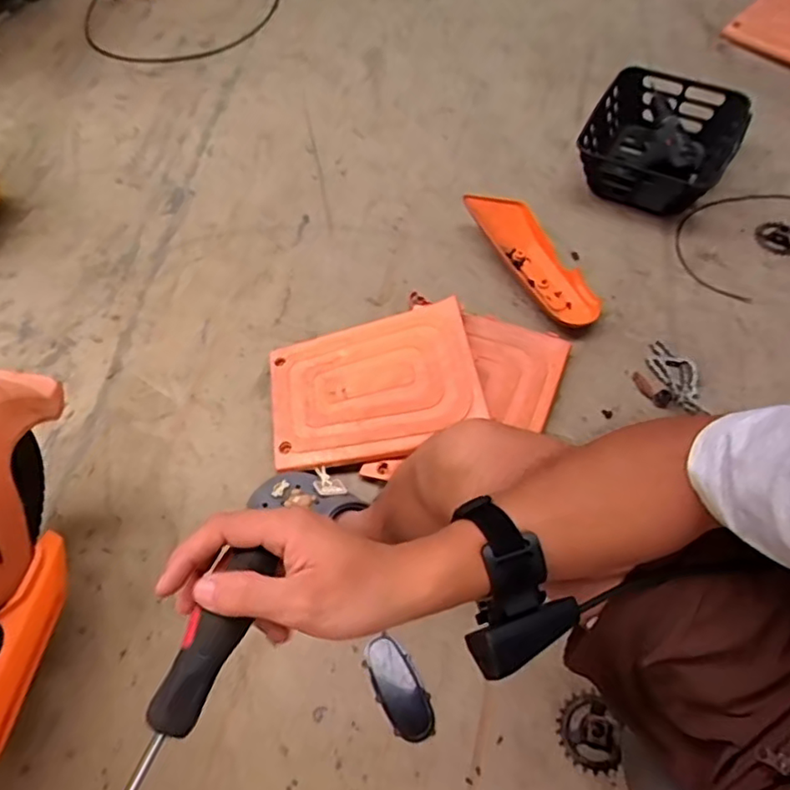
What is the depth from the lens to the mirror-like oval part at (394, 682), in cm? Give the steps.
Edge pixels: (373, 639), (426, 739)
True size across the line of sight ~ 14.7 cm
Size in pixels = sqrt((426 - 373)**2 + (739 - 639)**2) = 113 px
Focal length ~ 610 px
Depth = focal length * true size / size in pixels = 610 * 14.7 / 113 = 79.4 cm
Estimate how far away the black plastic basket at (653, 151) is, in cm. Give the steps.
Edge pixels: (588, 119), (730, 163)
True size across the line of sight ~ 32.0 cm
Size in pixels = sqrt((730 - 588)**2 + (163 - 119)**2) = 149 px
Depth = focal length * true size / size in pixels = 610 * 32.0 / 149 = 131.0 cm
